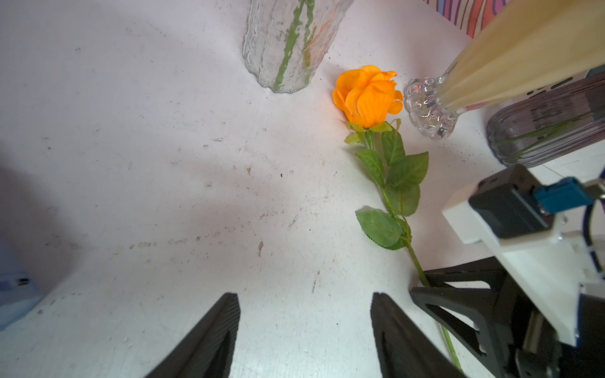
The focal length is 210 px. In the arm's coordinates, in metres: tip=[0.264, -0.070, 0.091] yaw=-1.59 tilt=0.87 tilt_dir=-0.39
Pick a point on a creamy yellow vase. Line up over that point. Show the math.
Creamy yellow vase: pixel (540, 42)
Where the gripper would land: (262, 287)
Gap right in the picture ≈ 0.198 m
Gap up in the picture ≈ 0.182 m
Picture right, in the arm's axes = (cos(yaw), sin(yaw)) = (cos(-1.59), sin(-1.59)) = (-0.019, -1.000)
Picture up, in the arm's axes = (-sin(yaw), cos(yaw)) = (1.000, -0.019)
Move = gap right * picture right + gap up * picture up = 0.198 * (-0.019, -1.000) + 0.182 * (1.000, -0.019) = (0.178, -0.201) m
Target = tip + move = (0.264, -0.070) + (0.178, -0.201) = (0.442, -0.271) m
Length of the move = sqrt(0.178^2 + (-0.201)^2) = 0.268 m
Lined up before the move (within 0.02 m)? 0.268 >= 0.02, so no
